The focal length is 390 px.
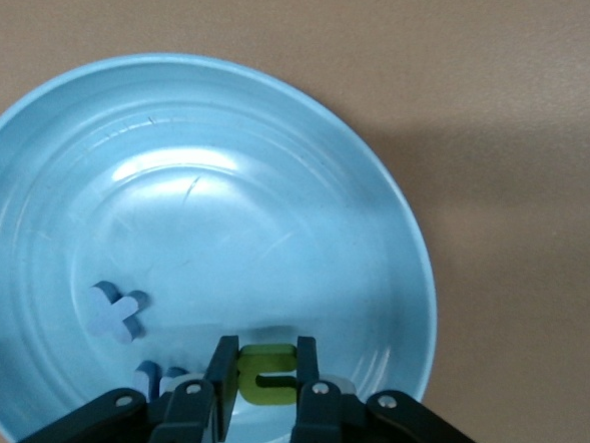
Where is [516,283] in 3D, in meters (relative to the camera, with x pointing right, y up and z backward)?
(0.093, -0.026, -0.162)

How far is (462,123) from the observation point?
153 millimetres

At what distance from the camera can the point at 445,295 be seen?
6.53 inches

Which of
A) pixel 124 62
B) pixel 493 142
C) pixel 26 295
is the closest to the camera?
pixel 124 62

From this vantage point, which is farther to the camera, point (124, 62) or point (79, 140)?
point (79, 140)

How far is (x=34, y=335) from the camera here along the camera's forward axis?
0.176m

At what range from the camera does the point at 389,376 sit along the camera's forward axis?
6.10 inches

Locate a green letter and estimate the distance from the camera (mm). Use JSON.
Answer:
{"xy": [266, 373], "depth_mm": 154}

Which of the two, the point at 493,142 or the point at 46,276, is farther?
the point at 46,276

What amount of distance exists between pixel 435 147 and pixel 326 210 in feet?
0.164

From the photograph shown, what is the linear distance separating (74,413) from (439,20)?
0.177m

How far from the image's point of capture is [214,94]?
14.4 cm

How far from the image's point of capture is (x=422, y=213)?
6.31 inches

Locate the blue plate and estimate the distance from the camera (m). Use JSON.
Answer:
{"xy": [368, 181], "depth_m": 0.139}

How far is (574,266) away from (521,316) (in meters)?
0.029

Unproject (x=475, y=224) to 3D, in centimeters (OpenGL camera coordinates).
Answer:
(7.4, -0.1, -15.9)

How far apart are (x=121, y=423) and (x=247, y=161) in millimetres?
100

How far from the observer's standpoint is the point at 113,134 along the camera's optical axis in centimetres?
15.8

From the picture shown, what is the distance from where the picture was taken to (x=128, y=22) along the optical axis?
0.157 metres
